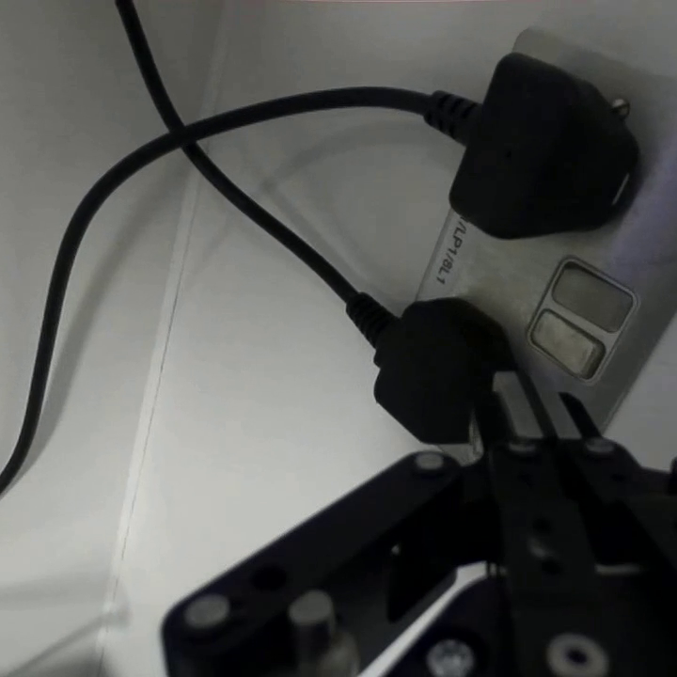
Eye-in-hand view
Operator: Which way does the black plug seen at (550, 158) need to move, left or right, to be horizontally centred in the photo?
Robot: left
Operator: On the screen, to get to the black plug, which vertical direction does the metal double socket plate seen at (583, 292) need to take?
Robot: up
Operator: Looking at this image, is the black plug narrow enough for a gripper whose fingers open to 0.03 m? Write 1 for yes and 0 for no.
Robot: 0
